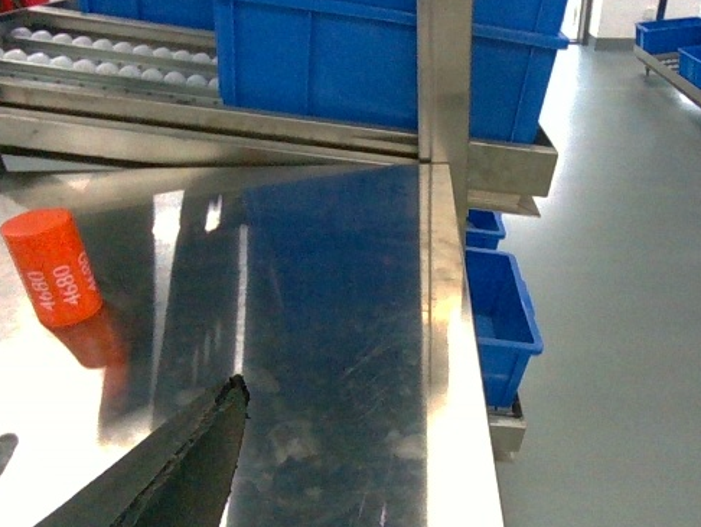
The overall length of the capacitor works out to 0.09m.
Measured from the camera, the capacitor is 0.43m away.
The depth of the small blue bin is 1.28m.
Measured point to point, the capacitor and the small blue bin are 0.97m apart.
